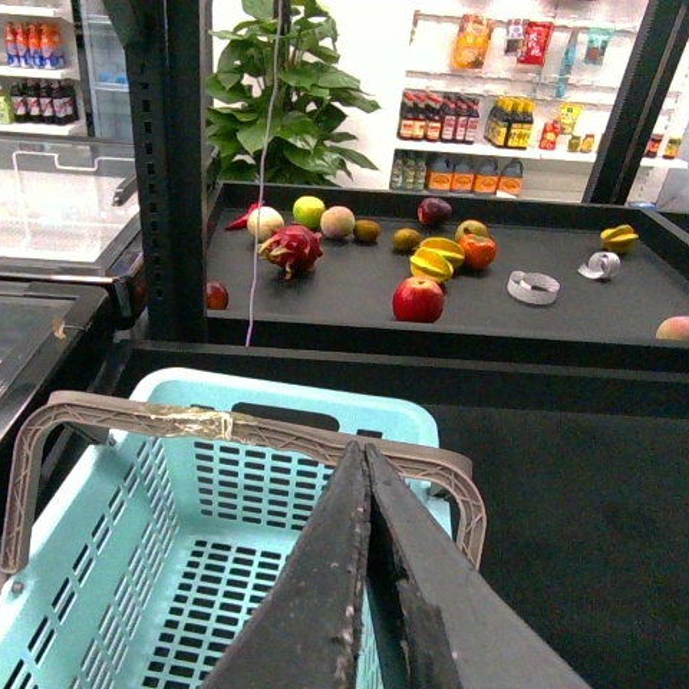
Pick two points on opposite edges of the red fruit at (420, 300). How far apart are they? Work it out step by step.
Physical span ~ 9.2 cm
Edge pixels: (394, 300), (444, 300)
Span in the image = 444 - 394 = 50 px
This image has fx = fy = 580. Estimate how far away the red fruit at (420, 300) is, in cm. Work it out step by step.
Depth = focal length * physical span / span in the image = 580 * 9.2 / 50 = 106.7 cm
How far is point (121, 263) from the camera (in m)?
0.87
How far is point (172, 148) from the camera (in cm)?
73.5
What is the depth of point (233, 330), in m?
0.94
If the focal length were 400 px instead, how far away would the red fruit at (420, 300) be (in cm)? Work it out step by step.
Depth = focal length * physical span / span in the image = 400 * 9.2 / 50 = 73.6 cm
